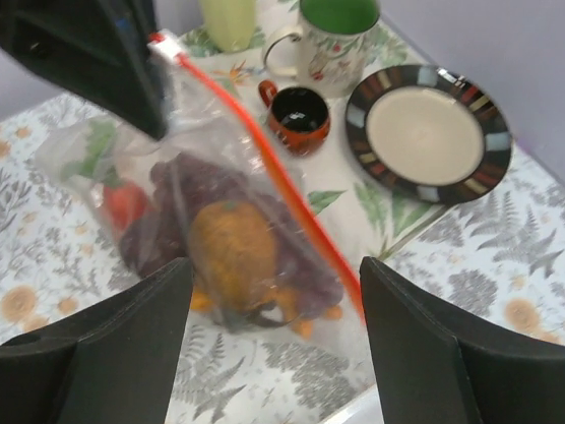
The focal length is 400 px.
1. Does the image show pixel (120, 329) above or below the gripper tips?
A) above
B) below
B
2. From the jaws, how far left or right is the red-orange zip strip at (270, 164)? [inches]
0.1 inches to the left.
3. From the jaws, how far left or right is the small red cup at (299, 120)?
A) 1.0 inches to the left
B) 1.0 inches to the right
B
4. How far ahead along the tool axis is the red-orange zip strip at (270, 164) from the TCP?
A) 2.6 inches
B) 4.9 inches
A
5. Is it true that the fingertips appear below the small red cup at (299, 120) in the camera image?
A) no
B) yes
B
